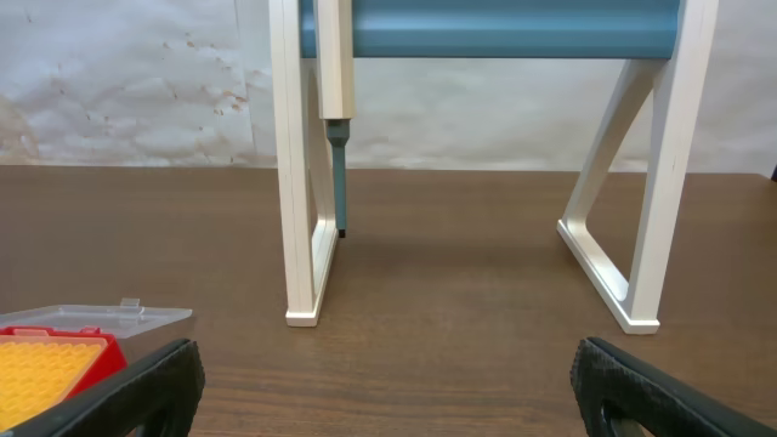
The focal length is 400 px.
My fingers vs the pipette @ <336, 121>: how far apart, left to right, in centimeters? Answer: 3.8 centimeters to the left
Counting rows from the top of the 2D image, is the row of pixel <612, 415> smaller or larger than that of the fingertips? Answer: larger
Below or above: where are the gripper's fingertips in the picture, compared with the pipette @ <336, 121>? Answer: below
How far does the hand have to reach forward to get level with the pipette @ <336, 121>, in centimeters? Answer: 19.5 centimeters
